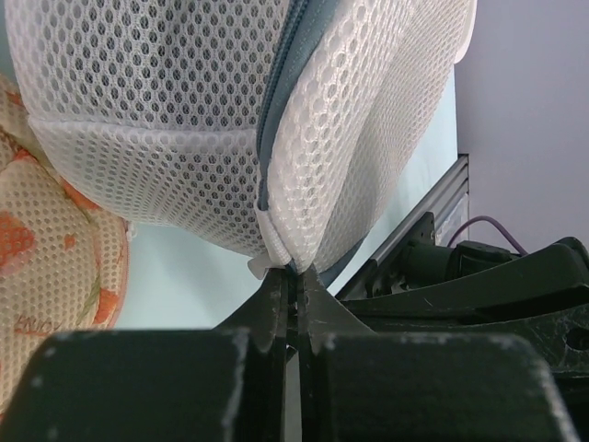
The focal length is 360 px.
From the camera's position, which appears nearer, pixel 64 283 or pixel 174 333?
pixel 174 333

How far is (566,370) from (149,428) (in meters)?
0.133

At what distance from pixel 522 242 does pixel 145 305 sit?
0.715 metres

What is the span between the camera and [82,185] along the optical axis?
0.137 metres

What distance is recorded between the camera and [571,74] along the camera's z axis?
0.532 meters

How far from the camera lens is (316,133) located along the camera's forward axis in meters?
0.097

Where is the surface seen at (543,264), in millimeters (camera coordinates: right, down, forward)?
(98, 16, 141)

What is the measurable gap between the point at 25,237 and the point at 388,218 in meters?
0.383

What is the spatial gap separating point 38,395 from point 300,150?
79mm

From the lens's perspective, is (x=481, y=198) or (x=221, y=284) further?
(x=481, y=198)

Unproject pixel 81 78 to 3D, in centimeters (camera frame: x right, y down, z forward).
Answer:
(-6.6, -4.4, 10.9)

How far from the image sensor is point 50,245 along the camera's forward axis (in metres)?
0.139

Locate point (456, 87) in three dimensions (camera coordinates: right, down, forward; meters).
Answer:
(0.279, -0.238, 0.626)

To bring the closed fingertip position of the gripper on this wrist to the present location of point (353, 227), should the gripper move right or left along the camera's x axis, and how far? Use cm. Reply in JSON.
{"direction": "right", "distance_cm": 2.8}

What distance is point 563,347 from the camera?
118 mm

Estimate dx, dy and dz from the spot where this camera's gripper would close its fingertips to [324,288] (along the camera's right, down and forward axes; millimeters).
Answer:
(10, 2, -41)

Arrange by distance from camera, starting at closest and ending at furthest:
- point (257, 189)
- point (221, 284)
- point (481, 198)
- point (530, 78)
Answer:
point (257, 189) < point (221, 284) < point (530, 78) < point (481, 198)

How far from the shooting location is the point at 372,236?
1.379 feet

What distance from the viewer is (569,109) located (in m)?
0.553

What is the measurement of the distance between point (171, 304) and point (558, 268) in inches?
7.91

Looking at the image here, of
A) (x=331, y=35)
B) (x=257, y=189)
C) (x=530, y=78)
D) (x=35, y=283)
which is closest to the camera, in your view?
(x=331, y=35)

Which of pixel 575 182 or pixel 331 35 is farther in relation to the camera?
pixel 575 182

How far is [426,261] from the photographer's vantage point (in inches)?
17.76

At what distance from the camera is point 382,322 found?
0.152 meters

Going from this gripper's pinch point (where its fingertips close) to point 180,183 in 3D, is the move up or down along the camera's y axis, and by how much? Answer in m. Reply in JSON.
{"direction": "up", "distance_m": 0.032}

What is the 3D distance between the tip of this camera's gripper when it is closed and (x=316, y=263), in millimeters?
10

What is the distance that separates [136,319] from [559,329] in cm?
20.1
